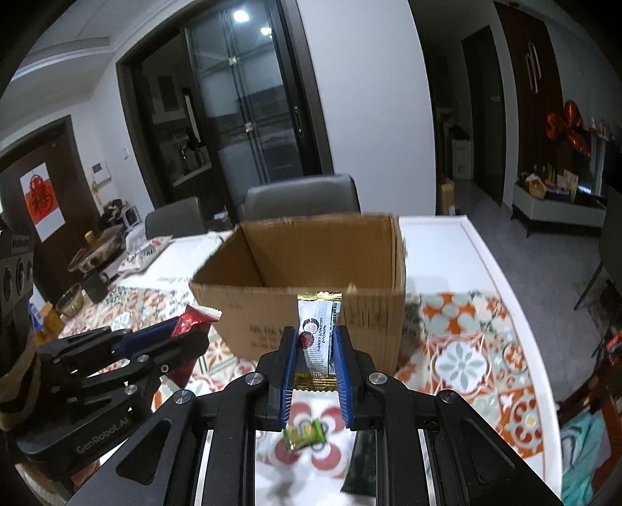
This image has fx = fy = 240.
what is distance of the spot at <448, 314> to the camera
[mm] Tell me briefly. The spot at <448, 314> lies at roughly 325 mm from the camera.
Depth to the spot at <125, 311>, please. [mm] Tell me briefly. The range from the camera to the spot at <125, 311> is 497 mm.
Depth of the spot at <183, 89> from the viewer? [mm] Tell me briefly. Relative to the camera, the spot at <183, 89> sits at a depth of 2231 mm.
